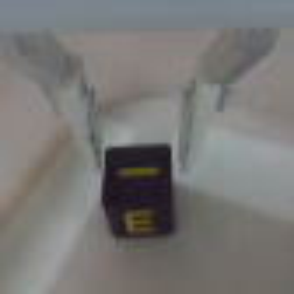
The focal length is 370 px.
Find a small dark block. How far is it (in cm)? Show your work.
Pixel: (138, 197)
Edge pixels: (102, 194), (168, 189)
Apparent size = √((168 - 102)² + (194 - 189)²) = 66 px
Actual size ≈ 3.2 cm
Depth = focal length × actual size / apparent size = 370 × 3.2 / 66 = 17.9 cm
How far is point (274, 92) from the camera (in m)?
0.235
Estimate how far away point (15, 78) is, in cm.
19.5
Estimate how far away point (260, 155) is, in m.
0.230
